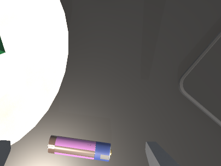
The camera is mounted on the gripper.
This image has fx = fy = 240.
Estimate the camera's range to the battery near (79, 148).
Somewhere near 194 millimetres.
In this picture, how far from the camera is pixel (51, 63)?
About 193 millimetres.
I'm checking: pixel (98, 5) further than 400 millimetres from the camera? True or false?
False
